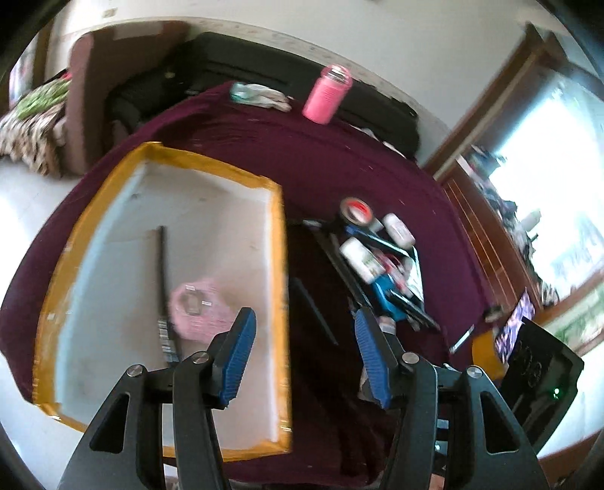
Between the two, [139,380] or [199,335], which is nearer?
[139,380]

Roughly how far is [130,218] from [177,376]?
20.9 centimetres

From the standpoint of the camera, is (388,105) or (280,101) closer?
(280,101)

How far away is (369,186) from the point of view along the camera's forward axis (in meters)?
0.481

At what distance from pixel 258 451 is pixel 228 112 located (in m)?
0.561

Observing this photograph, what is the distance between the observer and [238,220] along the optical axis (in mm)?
266

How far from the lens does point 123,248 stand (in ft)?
0.574

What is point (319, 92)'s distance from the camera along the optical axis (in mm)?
531

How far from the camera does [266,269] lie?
0.803ft

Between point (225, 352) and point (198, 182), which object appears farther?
point (198, 182)

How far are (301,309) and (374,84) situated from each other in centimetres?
182.3

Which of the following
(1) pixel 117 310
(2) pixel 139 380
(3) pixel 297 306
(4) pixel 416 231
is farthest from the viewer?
(4) pixel 416 231

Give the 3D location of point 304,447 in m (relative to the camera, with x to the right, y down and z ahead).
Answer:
(0.001, 0.167, 0.150)

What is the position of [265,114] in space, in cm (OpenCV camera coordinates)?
(-9.2, -34.1, 48.4)

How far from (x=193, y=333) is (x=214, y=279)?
68mm

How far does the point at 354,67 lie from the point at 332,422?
191.0 centimetres

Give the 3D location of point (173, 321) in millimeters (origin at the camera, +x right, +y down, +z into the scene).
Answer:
(-104, 54, 159)

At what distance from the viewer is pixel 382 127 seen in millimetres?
1456

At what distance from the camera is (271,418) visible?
0.154 meters

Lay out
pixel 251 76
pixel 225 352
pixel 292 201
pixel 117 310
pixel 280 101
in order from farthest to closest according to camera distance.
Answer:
pixel 251 76 > pixel 280 101 > pixel 292 201 > pixel 117 310 > pixel 225 352

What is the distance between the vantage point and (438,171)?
1545mm

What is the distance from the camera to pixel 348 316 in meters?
0.260

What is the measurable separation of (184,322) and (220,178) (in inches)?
7.27
